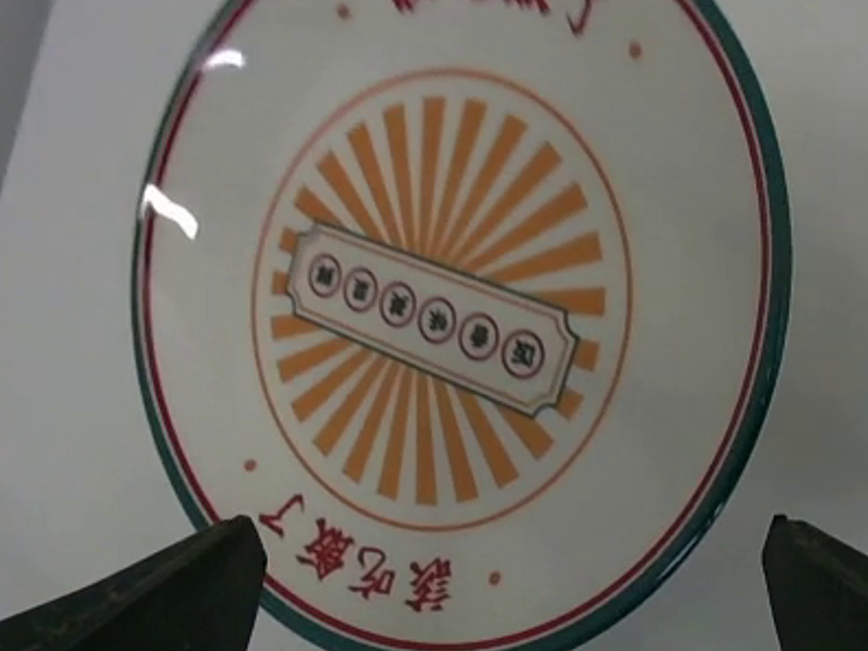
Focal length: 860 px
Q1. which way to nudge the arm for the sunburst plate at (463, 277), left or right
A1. Left.

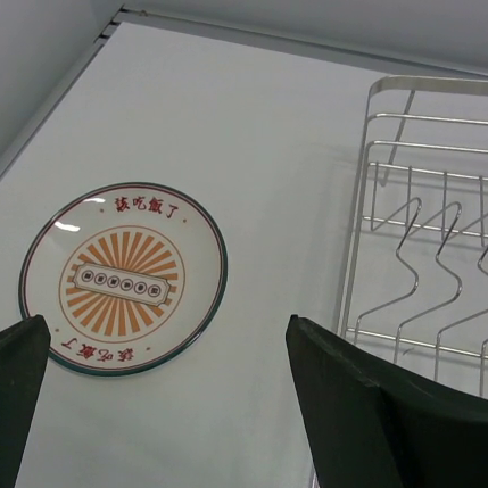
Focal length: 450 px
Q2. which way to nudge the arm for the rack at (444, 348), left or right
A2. Right.

